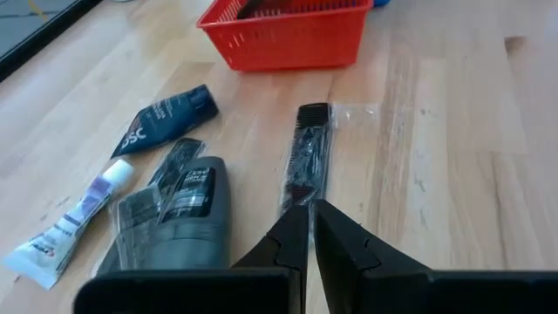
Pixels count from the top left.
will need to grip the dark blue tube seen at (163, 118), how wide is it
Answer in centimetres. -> 4 centimetres
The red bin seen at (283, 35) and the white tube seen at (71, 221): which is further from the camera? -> the red bin
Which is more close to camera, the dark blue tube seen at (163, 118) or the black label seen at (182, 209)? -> the black label
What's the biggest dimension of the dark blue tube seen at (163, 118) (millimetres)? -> 88 millimetres
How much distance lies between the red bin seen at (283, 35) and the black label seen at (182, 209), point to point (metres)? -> 0.17 metres
